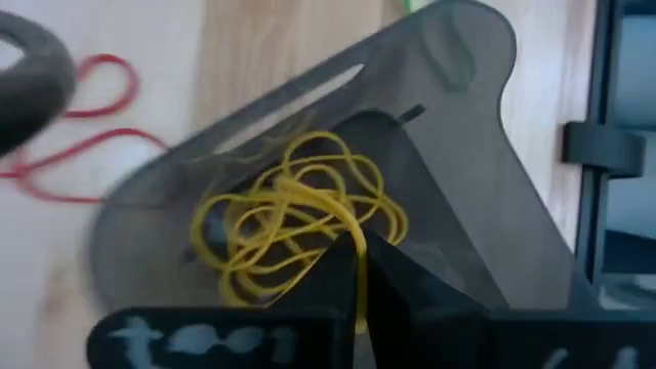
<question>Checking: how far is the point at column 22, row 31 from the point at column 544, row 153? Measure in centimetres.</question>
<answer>Around 28.2 centimetres</answer>
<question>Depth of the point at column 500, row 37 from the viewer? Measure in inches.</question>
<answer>Around 7.9 inches</answer>
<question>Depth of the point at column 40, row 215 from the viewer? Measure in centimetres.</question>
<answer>Around 14.7 centimetres</answer>
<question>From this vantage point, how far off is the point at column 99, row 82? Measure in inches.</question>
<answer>Around 6.1 inches</answer>
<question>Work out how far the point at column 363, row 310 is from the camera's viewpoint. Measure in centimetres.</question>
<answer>Around 9.4 centimetres</answer>
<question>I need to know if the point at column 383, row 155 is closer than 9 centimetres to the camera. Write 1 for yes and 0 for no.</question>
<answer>0</answer>
